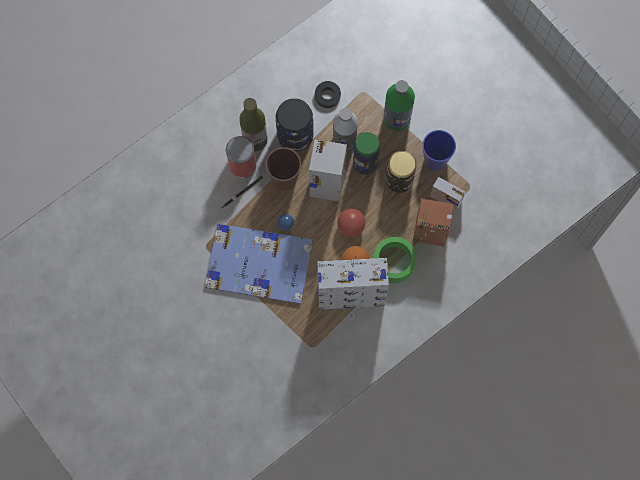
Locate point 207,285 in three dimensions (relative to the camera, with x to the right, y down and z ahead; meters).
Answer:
(-0.263, 0.106, 2.916)

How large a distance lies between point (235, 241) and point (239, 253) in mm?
31

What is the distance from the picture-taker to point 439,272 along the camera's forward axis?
9.627 ft

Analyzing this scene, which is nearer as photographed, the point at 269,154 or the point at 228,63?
the point at 269,154

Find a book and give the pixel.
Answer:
[259,263]

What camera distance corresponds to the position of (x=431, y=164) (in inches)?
116.06

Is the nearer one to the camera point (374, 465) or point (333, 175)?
point (333, 175)

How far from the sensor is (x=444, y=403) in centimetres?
363.4

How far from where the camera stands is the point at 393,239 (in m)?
2.906

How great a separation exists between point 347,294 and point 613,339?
1.225 meters

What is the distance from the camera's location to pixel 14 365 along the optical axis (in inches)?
113.28

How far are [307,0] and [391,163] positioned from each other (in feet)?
4.161

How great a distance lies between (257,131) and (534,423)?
1314 millimetres

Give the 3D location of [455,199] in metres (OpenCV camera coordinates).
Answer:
(0.315, -0.094, 2.903)

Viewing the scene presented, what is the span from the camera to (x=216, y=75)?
12.843ft

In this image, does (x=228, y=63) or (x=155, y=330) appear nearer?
(x=155, y=330)

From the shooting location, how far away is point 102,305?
2.915 metres

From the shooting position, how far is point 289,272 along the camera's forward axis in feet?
9.594
